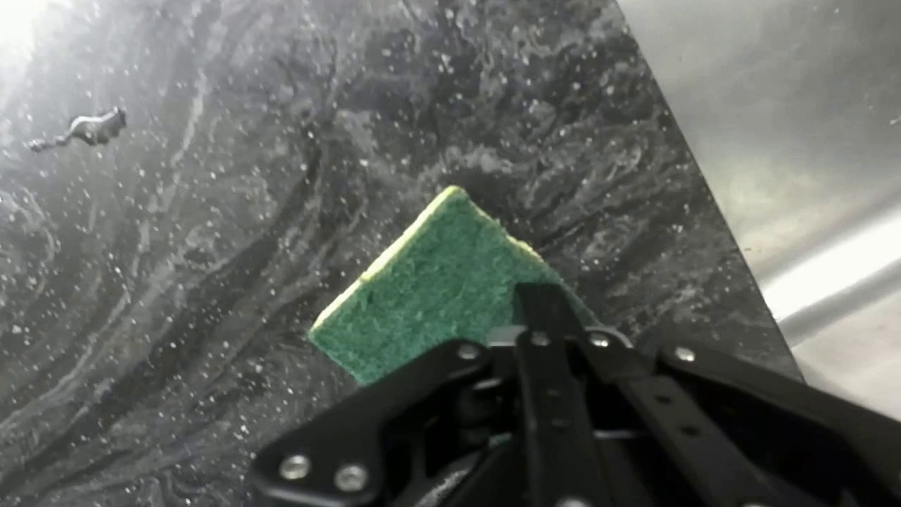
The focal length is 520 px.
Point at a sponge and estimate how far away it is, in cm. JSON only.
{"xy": [430, 296], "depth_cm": 17.4}
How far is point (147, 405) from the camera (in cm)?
19.6
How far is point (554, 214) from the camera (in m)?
0.178
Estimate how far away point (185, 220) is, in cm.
17.7
